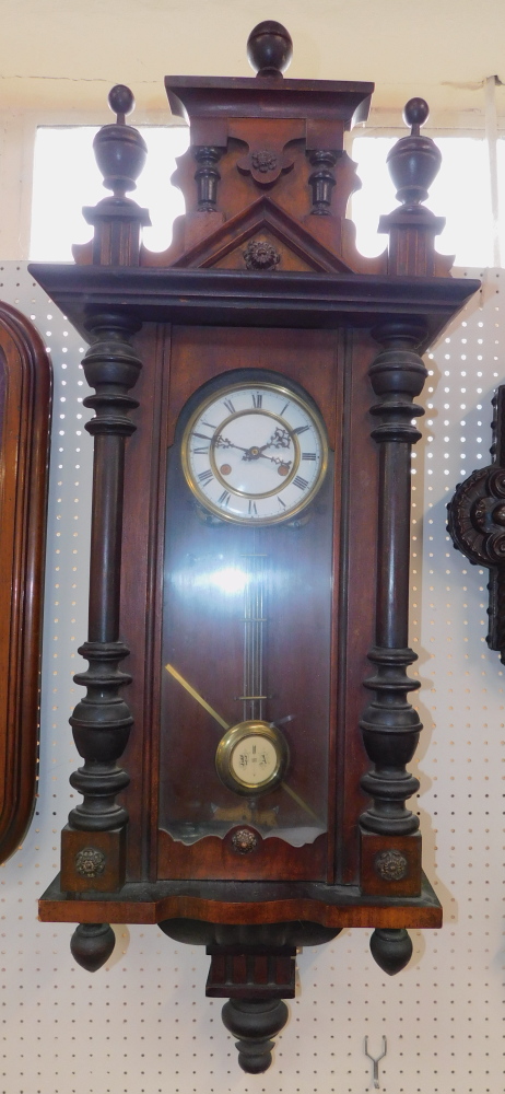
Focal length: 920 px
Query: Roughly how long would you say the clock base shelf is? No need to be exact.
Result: Around 41 cm, longest side.
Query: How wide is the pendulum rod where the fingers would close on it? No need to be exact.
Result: Looks like 2 cm.
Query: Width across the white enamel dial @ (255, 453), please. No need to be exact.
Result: I'd estimate 16 cm.
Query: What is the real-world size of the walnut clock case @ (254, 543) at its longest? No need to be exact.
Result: I make the walnut clock case @ (254, 543) about 112 cm.
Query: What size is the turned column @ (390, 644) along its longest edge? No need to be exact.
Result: It comes to about 68 cm.
